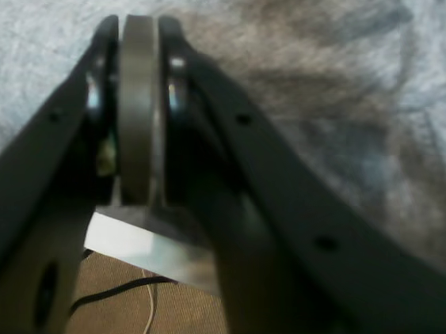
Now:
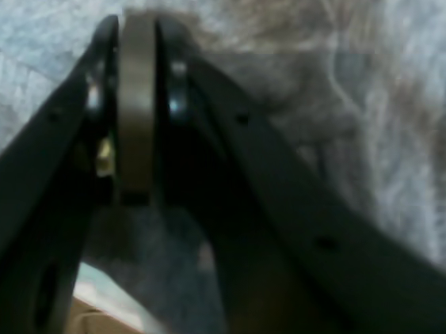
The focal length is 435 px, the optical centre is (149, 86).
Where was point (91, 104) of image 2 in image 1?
on the gripper
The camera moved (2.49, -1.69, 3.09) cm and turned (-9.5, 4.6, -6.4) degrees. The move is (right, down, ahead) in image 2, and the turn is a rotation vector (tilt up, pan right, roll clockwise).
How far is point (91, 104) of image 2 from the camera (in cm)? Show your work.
Same point in image 1: it moves with the camera, so can't triangulate
Estimated depth ≈ 8.7 cm
